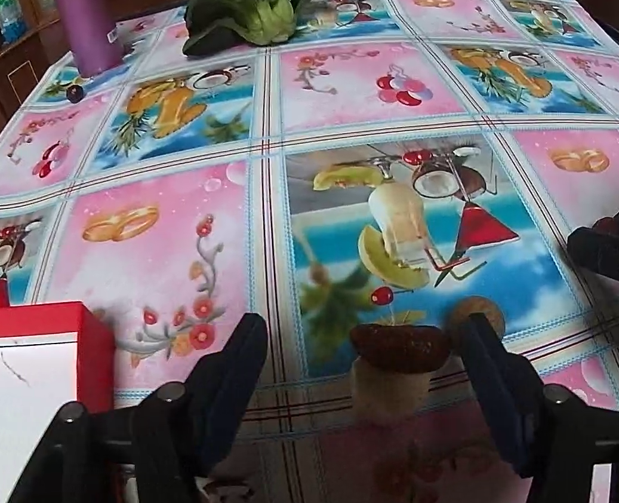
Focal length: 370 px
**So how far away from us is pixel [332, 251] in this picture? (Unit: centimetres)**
around 16.8 centimetres

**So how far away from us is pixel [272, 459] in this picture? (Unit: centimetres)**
around 11.8 centimetres

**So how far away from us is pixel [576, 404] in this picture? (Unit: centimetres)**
around 6.3 centimetres

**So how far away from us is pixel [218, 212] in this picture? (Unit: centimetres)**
around 18.8 centimetres

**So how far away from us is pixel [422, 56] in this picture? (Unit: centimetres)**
around 27.3 centimetres

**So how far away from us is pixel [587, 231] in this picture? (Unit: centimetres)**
around 13.0 centimetres

